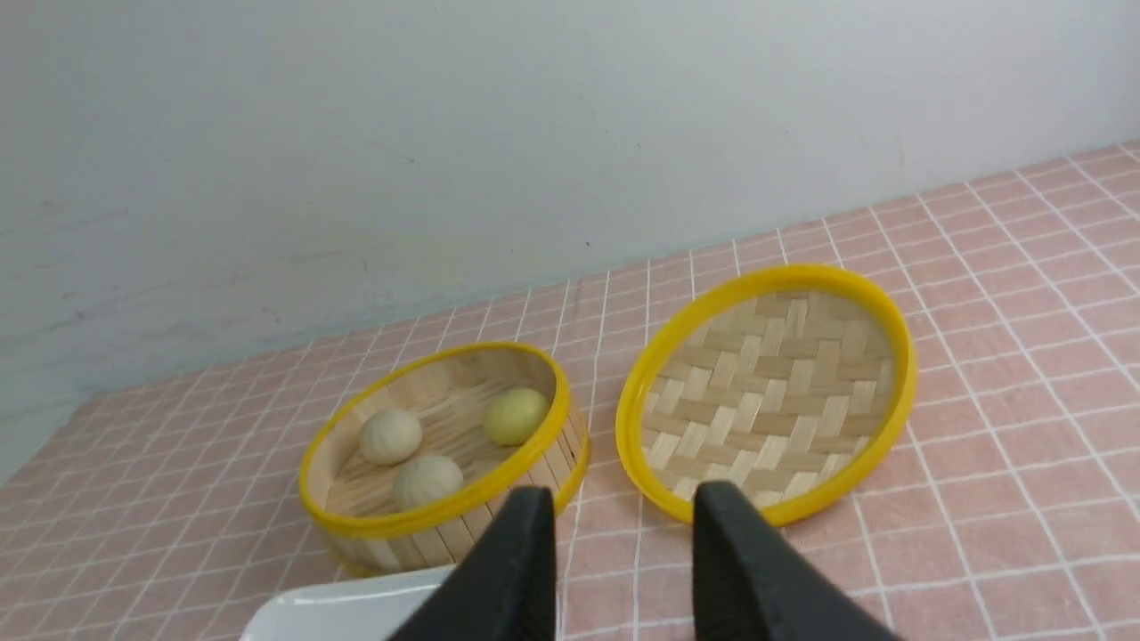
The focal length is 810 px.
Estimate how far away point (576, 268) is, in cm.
94.8
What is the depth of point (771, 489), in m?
0.54
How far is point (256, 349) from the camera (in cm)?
106.7
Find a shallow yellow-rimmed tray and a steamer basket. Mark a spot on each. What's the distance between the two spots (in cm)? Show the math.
Shallow yellow-rimmed tray: at (766, 403), depth: about 60.4 cm
Steamer basket: at (386, 541), depth: about 56.6 cm
Offset in the image plane: about 29.0 cm
Depth offset = 60.4 - 56.6 = 3.8 cm
Distance = sqrt(offset in the image plane^2 + depth offset^2) = sqrt(29.0^2 + 3.8^2) = 29.2 cm
